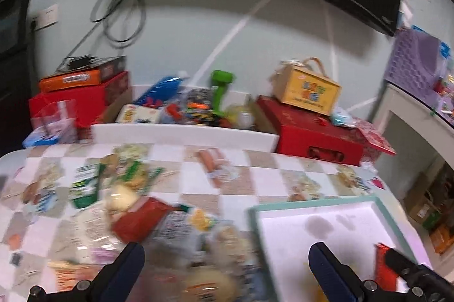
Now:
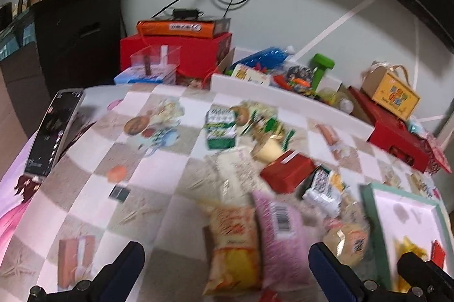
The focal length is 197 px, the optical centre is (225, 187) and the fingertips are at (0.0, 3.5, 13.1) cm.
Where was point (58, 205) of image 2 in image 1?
out of view
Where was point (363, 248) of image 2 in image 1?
[218, 301]
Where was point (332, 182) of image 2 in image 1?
[192, 222]
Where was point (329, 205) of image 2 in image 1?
[184, 251]
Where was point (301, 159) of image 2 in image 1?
[146, 205]
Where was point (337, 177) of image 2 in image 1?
[200, 213]
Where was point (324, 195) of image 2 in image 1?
[176, 241]
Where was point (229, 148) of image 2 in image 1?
[90, 205]
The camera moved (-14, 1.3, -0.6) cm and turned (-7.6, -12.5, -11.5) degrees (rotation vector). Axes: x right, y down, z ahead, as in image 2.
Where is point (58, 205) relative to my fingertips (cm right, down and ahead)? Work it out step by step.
Same point in image 1: out of view, so can't triangulate
Estimated depth ≈ 17.7 cm
Right of the camera ≈ -20.5 cm
Down from the camera ≈ 2.1 cm
Offset = (right, down, depth) - fingertips = (-20.5, 2.1, 17.7) - (0.0, 3.5, 13.1) = (-20.5, -1.4, 4.6) cm
Is that point where the fingertips would close? no
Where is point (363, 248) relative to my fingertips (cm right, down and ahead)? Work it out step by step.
Same point in image 1: (218, 301)
Lens distortion: too large to triangulate
Estimated depth ≈ 16.9 cm
Right of the camera ≈ 15.1 cm
Down from the camera ≈ 6.7 cm
Offset = (right, down, depth) - fingertips = (15.1, 6.7, 16.9) - (0.0, 3.5, 13.1) = (15.1, 3.2, 3.8) cm
Is that point where the fingertips would close? no
